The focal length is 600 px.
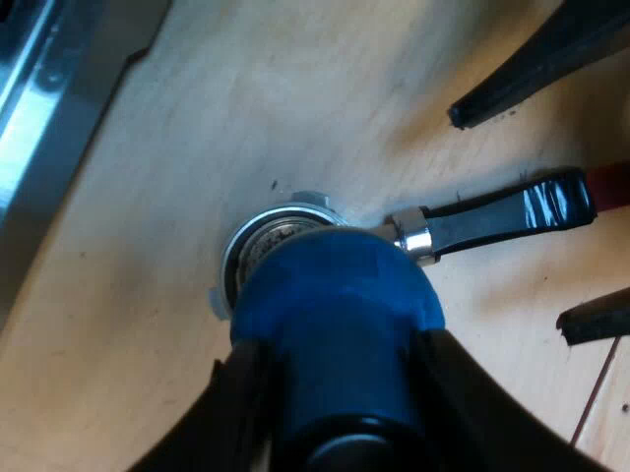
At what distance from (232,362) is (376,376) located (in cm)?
2.5

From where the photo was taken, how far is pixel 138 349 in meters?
0.263

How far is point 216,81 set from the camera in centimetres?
26.9

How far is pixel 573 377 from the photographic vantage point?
0.916 ft

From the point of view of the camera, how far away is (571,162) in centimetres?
28.2

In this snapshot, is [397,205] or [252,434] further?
[397,205]

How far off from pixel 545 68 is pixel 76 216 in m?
0.197

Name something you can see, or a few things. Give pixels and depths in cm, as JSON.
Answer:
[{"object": "dark handle", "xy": [502, 211], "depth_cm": 25.3}, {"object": "wooden table", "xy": [246, 108], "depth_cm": 27.0}]

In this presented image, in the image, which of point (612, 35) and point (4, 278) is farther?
point (4, 278)

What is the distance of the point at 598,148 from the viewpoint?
283 mm

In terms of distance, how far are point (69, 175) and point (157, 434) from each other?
0.116m

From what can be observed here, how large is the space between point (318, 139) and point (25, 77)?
0.393ft

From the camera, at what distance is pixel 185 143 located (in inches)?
10.52

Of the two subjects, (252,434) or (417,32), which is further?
(417,32)

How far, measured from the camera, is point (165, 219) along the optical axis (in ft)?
0.871

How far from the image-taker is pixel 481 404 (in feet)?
0.291

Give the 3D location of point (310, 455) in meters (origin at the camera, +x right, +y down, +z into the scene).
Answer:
(-0.002, 0.030, 0.087)

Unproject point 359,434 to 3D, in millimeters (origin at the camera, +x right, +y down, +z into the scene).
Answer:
(5, 27, 87)
